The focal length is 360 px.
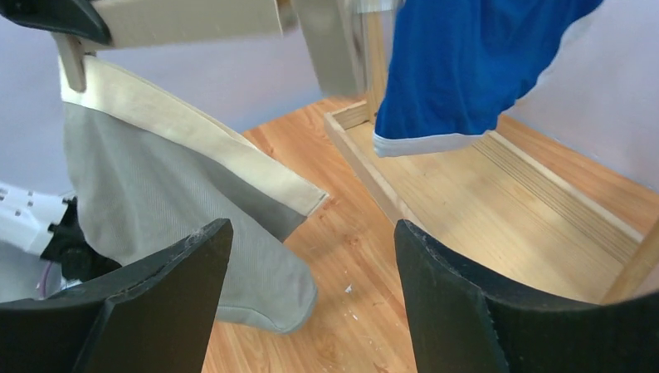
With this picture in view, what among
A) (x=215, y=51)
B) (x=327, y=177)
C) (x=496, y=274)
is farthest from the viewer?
(x=215, y=51)

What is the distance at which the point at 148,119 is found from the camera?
26.6cm

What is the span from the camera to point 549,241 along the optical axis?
50.2 centimetres

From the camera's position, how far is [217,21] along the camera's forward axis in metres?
0.161

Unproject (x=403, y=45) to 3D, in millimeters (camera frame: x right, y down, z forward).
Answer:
(43, -82, 206)

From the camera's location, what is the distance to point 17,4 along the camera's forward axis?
0.224m

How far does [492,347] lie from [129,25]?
232 mm

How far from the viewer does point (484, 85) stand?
26.8 centimetres

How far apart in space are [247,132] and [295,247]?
365 millimetres

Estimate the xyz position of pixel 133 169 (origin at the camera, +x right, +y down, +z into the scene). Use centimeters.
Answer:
(-15.4, -1.4, 27.7)

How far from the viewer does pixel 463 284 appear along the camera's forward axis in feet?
0.266

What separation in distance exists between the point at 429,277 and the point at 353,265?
434 millimetres

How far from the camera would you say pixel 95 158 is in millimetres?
274

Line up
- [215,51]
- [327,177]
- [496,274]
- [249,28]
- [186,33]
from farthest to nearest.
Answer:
[215,51] > [327,177] > [186,33] > [249,28] > [496,274]

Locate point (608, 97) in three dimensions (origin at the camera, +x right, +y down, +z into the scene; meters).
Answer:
(0.428, -0.136, 0.542)

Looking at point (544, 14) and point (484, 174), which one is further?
point (484, 174)

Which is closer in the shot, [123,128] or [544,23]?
[123,128]

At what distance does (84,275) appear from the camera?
1.519 feet

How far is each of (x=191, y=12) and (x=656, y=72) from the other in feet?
1.958

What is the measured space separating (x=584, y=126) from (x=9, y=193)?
0.841 meters

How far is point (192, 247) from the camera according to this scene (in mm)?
110

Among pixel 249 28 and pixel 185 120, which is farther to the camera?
pixel 185 120

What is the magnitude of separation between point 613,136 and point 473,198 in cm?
23.8
